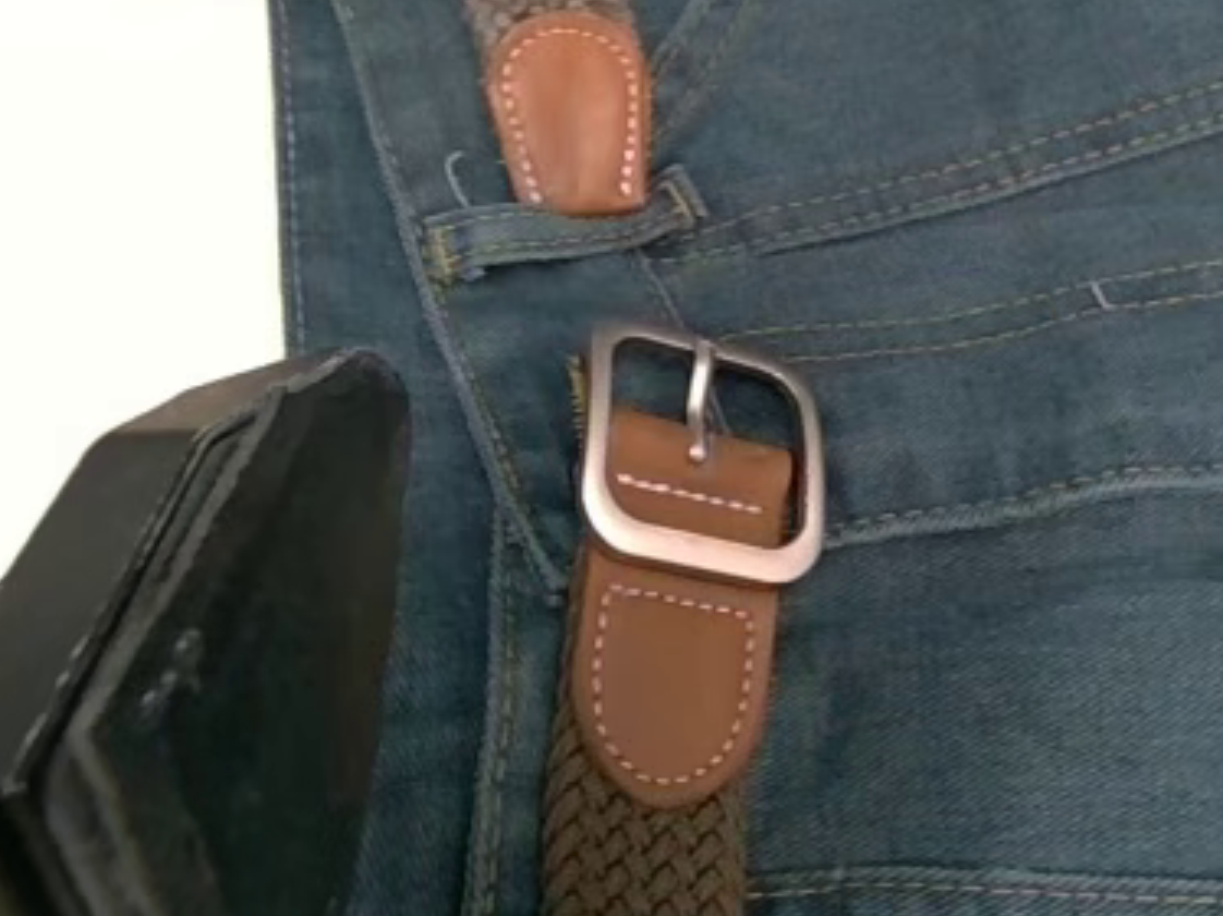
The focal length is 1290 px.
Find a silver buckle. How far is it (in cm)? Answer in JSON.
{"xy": [639, 541], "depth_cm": 19.0}
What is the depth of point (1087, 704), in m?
0.198
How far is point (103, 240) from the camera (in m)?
0.261
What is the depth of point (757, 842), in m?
0.188
